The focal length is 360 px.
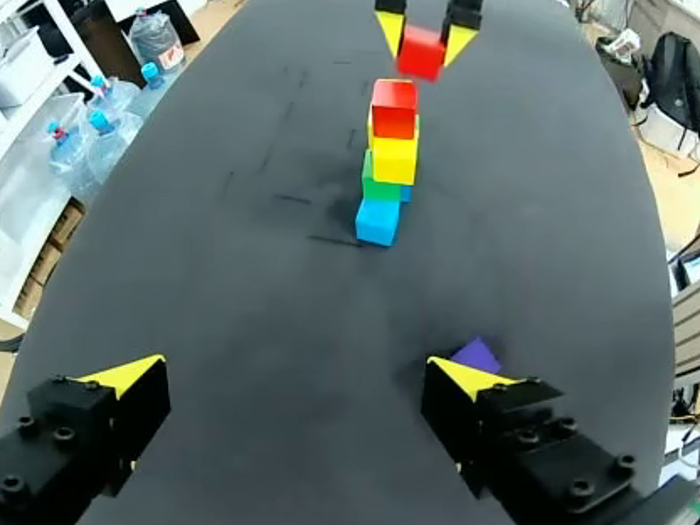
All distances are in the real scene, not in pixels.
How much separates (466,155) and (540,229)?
0.353 ft

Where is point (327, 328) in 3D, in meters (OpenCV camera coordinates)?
(-0.017, 0.053, 0.277)

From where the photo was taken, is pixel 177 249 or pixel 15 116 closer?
pixel 177 249

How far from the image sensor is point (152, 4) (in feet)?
5.62

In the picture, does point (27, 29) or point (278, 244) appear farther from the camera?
point (27, 29)

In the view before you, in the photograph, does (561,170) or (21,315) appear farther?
(21,315)

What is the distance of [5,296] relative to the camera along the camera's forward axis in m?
0.94

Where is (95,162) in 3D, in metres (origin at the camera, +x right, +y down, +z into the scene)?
(-0.872, -0.338, 0.957)

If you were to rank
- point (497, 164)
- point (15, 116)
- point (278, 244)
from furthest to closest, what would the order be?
point (15, 116) → point (497, 164) → point (278, 244)

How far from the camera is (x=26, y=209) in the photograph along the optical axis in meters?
1.11

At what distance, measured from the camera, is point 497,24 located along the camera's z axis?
46.9 centimetres

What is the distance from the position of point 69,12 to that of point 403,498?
7.065ft

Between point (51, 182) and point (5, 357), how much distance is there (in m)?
0.86

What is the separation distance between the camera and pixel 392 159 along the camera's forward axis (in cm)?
23.7

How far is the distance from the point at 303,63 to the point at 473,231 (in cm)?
32.9

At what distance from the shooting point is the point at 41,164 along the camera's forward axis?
1176 millimetres

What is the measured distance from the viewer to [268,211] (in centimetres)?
32.8

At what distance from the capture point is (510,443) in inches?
2.50

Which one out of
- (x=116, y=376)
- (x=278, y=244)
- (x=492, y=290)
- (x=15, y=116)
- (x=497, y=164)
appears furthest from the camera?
(x=15, y=116)

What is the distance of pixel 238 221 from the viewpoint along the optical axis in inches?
12.82

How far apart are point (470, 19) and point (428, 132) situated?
17.3 cm

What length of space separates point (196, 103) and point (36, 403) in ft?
1.52

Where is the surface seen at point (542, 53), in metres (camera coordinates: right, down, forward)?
(0.321, -0.314, 0.428)
